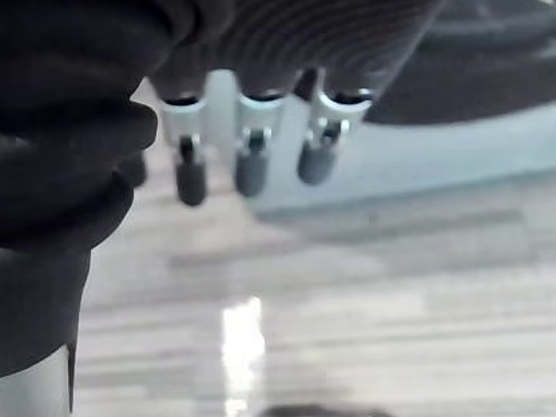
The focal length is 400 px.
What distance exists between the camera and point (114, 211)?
0.204 feet

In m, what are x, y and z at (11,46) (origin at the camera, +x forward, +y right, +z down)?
(0.042, -0.028, -0.017)

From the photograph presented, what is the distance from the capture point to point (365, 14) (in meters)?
0.08

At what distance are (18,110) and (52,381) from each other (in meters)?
0.05

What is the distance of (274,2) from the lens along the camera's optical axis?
7.0 cm

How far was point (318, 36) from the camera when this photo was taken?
0.08 meters

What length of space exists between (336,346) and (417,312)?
2.7 cm

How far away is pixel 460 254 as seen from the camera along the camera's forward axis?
13.1 centimetres

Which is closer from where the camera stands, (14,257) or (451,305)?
(14,257)

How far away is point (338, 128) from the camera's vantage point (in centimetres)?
13.5

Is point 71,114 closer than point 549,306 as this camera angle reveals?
Yes

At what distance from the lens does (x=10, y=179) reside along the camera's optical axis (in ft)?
0.15

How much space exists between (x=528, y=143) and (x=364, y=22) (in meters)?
0.08

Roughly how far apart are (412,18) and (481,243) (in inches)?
3.09

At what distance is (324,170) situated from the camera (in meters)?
0.16

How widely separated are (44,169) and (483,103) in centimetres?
12.2

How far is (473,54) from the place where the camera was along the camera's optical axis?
0.405 feet

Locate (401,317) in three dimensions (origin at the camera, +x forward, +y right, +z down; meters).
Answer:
(0.127, 0.037, 0.034)

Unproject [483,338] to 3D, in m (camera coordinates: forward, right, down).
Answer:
(0.123, 0.059, 0.038)

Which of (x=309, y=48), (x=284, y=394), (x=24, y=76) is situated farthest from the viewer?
(x=284, y=394)

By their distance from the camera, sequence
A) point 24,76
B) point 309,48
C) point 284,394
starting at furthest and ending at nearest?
point 284,394, point 309,48, point 24,76

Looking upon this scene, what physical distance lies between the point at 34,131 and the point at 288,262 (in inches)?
3.89

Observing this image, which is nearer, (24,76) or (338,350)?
(24,76)
